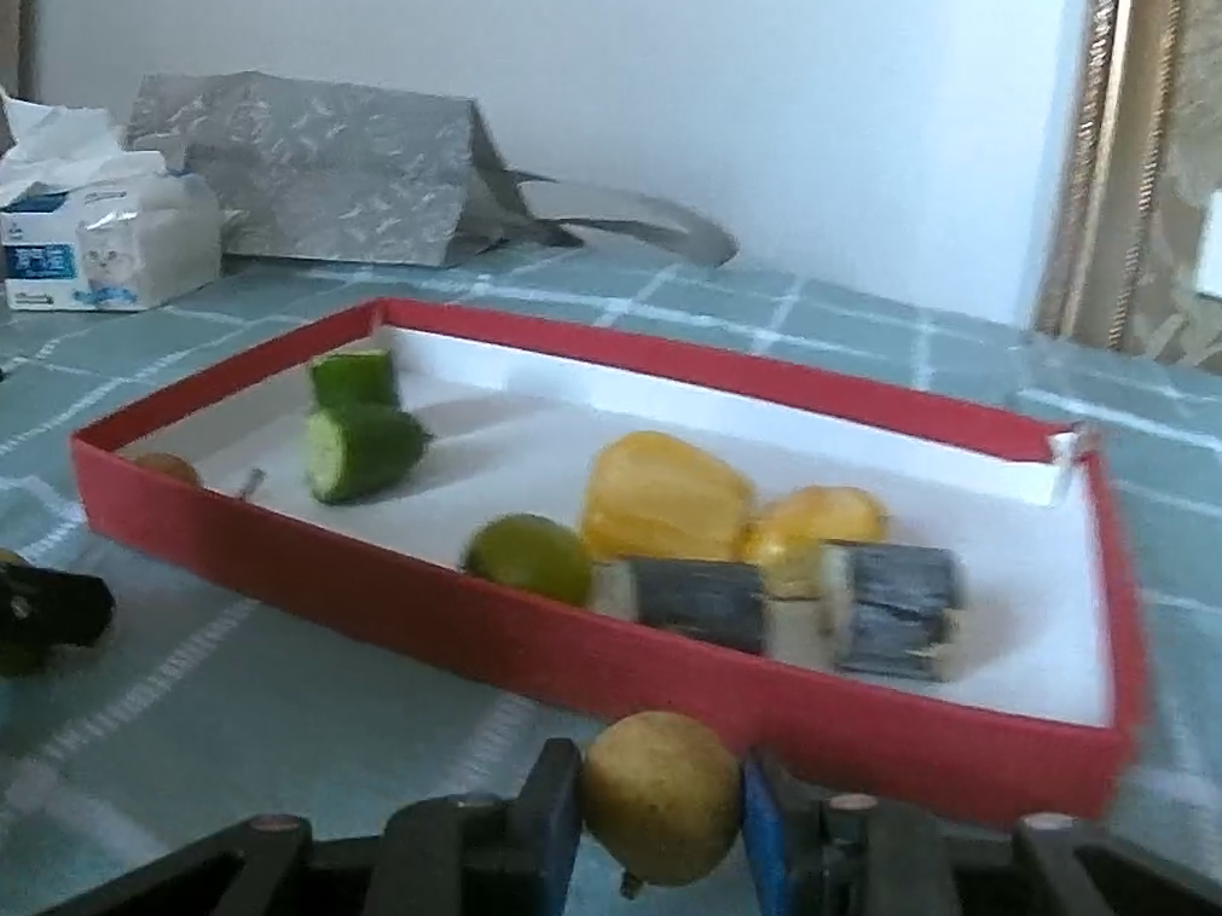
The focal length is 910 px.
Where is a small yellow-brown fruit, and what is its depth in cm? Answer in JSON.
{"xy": [660, 816], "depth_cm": 11.9}
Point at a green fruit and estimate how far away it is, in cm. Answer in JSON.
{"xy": [527, 558], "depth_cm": 21.8}
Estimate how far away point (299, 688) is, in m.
0.21
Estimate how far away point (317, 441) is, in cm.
27.9
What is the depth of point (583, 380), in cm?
37.3
